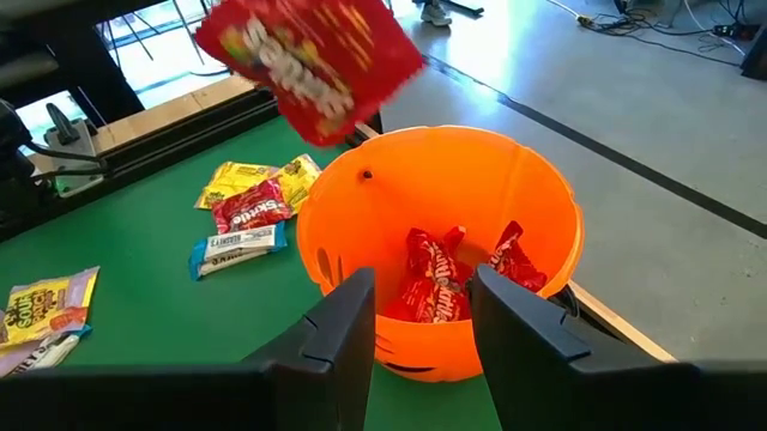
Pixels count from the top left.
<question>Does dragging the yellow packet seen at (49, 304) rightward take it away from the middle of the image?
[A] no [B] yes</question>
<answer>A</answer>
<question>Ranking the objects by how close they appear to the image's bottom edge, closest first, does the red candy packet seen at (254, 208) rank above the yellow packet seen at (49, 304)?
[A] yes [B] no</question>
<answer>B</answer>
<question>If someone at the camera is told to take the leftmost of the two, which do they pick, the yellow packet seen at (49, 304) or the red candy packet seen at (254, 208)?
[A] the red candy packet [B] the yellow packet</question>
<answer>B</answer>
